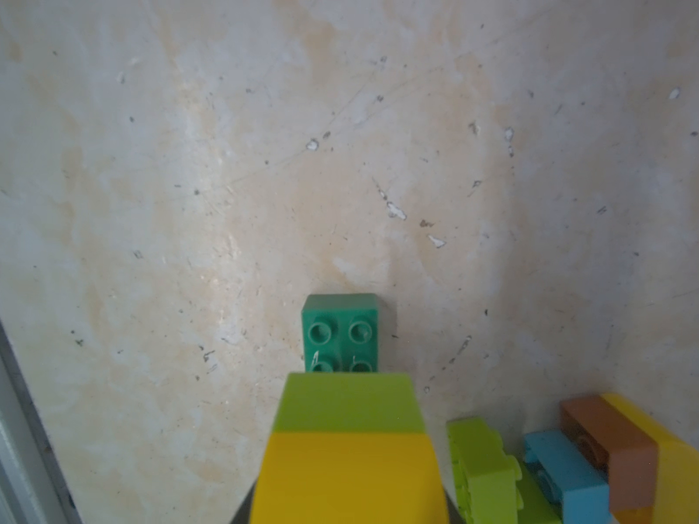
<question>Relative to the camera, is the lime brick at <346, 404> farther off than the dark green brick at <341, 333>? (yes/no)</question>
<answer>no</answer>
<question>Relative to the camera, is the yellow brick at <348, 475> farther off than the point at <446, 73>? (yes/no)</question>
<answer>no</answer>
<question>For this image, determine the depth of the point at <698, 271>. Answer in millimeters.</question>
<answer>132</answer>
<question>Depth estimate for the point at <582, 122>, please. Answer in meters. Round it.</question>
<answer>0.12</answer>
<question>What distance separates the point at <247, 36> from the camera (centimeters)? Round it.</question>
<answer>12</answer>
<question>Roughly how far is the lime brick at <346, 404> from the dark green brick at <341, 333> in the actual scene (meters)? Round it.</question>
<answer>0.05</answer>
